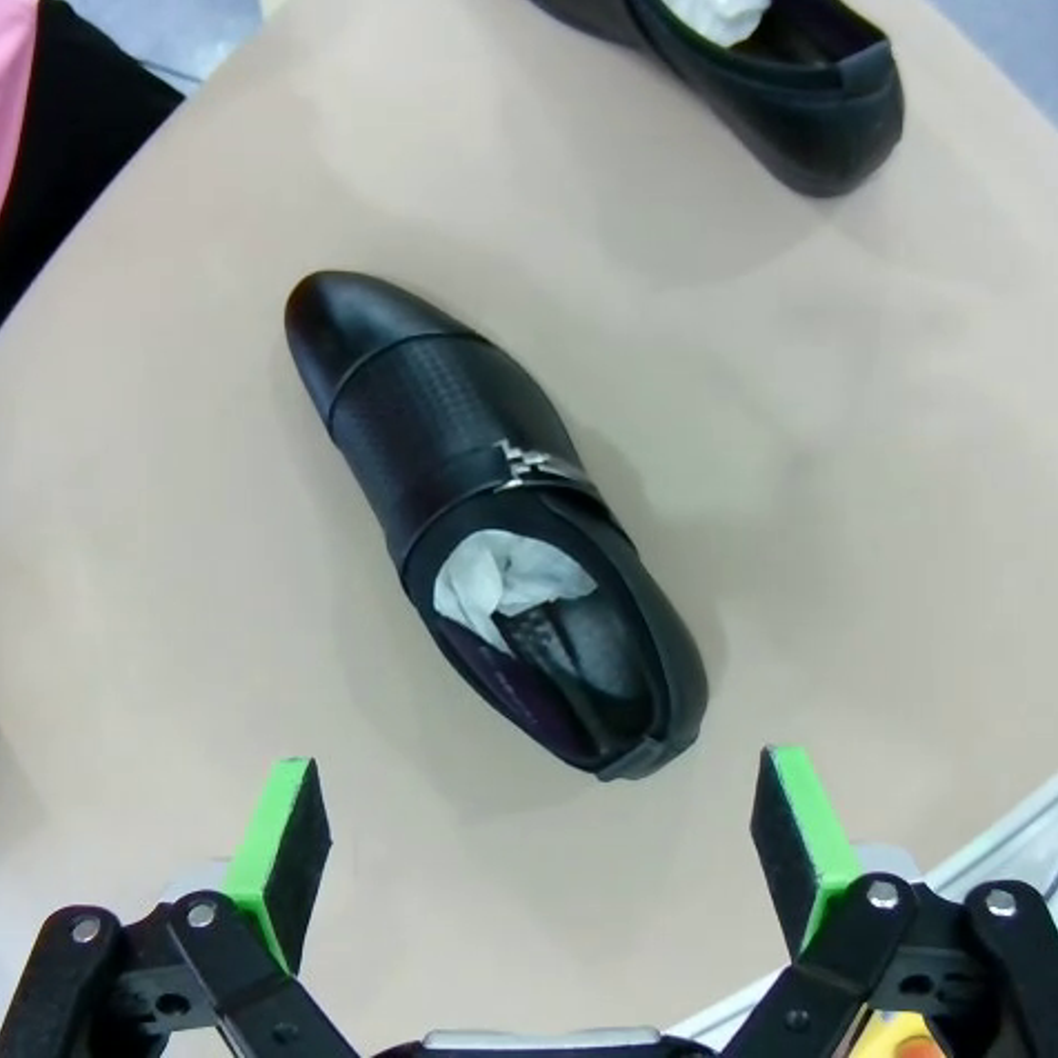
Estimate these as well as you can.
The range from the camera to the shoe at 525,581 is 11.9 in.
